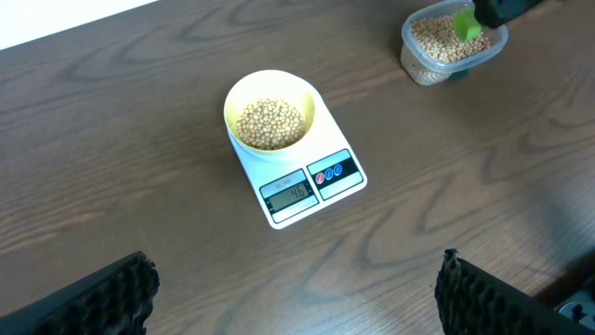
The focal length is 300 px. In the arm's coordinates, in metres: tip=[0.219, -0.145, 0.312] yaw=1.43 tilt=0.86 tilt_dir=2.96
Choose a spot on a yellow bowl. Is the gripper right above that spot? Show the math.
Yellow bowl: pixel (265, 84)
Where the gripper would land: (285, 289)
Error right in the picture ≈ -0.037 m
Error up in the picture ≈ 0.259 m
Picture right, in the arm's axes = (cos(yaw), sin(yaw)) = (cos(1.43), sin(1.43)) = (0.140, 0.990)
Picture up, in the arm's axes = (-sin(yaw), cos(yaw)) = (-0.990, 0.140)
Move = error right × picture right + error up × picture up = -0.037 × (0.140, 0.990) + 0.259 × (-0.990, 0.140) = (-0.262, 0.000) m
Target = tip + move = (0.219, -0.145) + (-0.262, 0.000) = (-0.043, -0.145) m
Length of the move = √((-0.262)² + 0.000²) = 0.262 m
Lined up (within 0.02 m)? 0.262 ≥ 0.02, so no
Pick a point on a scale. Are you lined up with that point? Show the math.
Scale: pixel (304, 176)
Where the gripper would land: (285, 289)
Error right in the picture ≈ 0.022 m
Error up in the picture ≈ 0.147 m
Picture right, in the arm's axes = (cos(yaw), sin(yaw)) = (cos(1.43), sin(1.43)) = (0.140, 0.990)
Picture up, in the arm's axes = (-sin(yaw), cos(yaw)) = (-0.990, 0.140)
Move = error right × picture right + error up × picture up = 0.022 × (0.140, 0.990) + 0.147 × (-0.990, 0.140) = (-0.142, 0.042) m
Target = tip + move = (0.219, -0.145) + (-0.142, 0.042) = (0.077, -0.103) m
Length of the move = √((-0.142)² + 0.042²) = 0.148 m
Lined up (within 0.02 m)? 0.148 ≥ 0.02, so no
